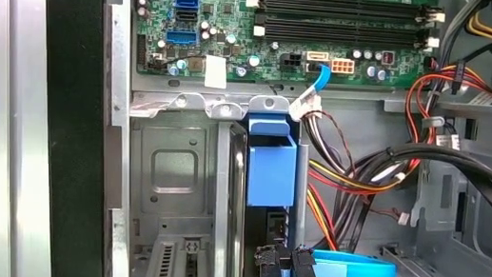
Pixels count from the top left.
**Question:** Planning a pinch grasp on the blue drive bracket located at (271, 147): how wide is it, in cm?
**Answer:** 2.1 centimeters

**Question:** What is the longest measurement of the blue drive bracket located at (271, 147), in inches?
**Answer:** 1.6 inches

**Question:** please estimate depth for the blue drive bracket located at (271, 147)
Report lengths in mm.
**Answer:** 163 millimeters

